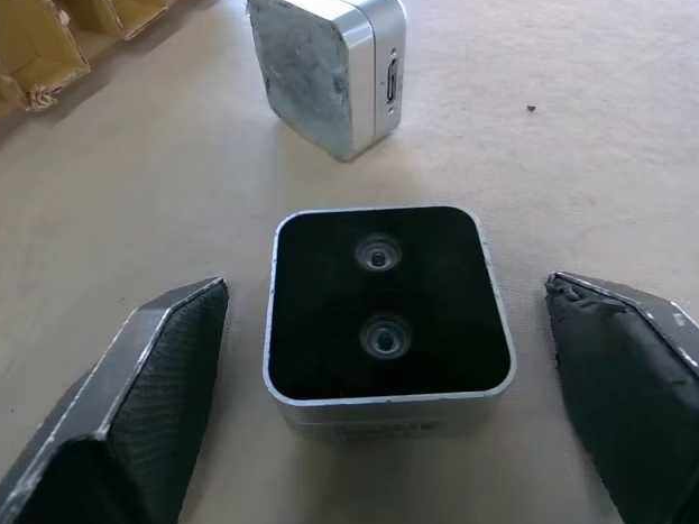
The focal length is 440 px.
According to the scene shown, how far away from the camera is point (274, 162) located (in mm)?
135

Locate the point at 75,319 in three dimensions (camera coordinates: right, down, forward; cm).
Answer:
(-6.3, 1.3, 10.0)

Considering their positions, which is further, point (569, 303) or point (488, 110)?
point (488, 110)

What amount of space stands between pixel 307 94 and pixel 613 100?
0.10m

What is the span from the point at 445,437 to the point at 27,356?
3.71 inches

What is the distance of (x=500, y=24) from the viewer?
18.1 cm

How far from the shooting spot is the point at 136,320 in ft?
0.24

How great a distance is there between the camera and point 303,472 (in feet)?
0.28

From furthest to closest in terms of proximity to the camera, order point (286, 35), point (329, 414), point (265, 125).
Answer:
point (265, 125) > point (286, 35) > point (329, 414)

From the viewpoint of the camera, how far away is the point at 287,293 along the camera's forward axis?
86mm

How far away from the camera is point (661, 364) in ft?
0.21

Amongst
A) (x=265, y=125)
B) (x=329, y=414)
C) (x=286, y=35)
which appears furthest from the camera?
(x=265, y=125)

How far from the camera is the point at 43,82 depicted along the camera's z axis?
0.14 m

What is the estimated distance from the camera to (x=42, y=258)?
115mm

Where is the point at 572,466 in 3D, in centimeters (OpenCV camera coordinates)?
(4.3, 3.9, 8.5)

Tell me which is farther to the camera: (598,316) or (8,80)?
(8,80)

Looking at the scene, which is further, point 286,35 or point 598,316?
point 286,35

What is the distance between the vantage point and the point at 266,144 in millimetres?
140

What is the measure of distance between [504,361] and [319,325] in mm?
33

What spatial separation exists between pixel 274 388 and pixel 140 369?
0.070 ft

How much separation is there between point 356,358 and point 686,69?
0.548 feet

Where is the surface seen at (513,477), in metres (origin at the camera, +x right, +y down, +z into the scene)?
(0.031, 0.041, 0.084)

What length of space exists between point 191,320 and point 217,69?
12.2 centimetres
